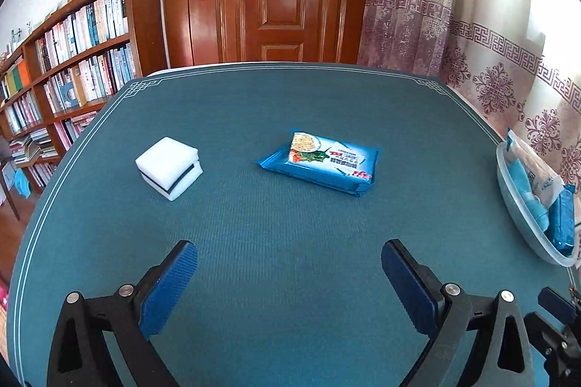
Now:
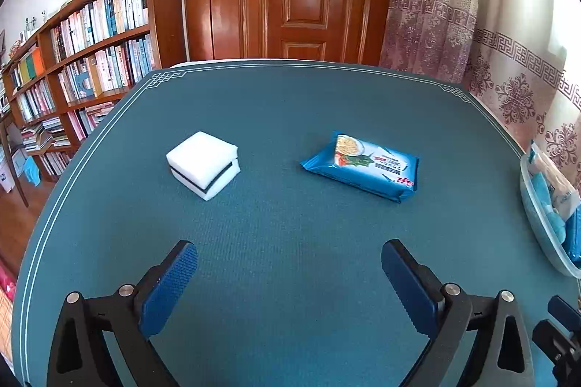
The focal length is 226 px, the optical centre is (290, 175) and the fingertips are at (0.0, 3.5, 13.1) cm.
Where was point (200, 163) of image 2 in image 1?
[164, 166]
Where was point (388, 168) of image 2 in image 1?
[344, 162]
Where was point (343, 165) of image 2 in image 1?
[297, 162]
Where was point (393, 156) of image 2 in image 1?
[351, 150]
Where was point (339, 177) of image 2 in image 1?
[294, 173]
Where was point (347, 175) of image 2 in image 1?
[302, 171]
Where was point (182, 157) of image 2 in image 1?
[149, 162]
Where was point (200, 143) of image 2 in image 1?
[165, 148]
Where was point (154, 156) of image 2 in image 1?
[127, 162]
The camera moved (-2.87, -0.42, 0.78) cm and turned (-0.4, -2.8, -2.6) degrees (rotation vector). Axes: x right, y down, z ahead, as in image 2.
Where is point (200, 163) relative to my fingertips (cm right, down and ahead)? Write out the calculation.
Match in image 1: (164, 166)
Lens distortion: too large to triangulate
Depth ≈ 17.3 cm
Right of the camera ≈ -7.3 cm
Down from the camera ≈ -1.0 cm
From the fingertips = (right, down, depth) − fingertips = (-7.3, -1.0, 17.3) − (0.0, 3.5, 13.1) = (-7.3, -4.5, 4.2) cm
Is that point where the fingertips would close? no
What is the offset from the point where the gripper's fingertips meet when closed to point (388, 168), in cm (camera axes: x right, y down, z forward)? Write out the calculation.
Match in image 1: (344, 162)
Lens distortion: too large to triangulate
Depth ≈ 18.7 cm
Right of the camera ≈ 8.6 cm
Down from the camera ≈ -0.7 cm
From the fingertips = (right, down, depth) − fingertips = (8.6, -0.7, 18.7) − (0.0, 3.5, 13.1) = (8.6, -4.2, 5.6) cm
Is that point where the fingertips would close? no
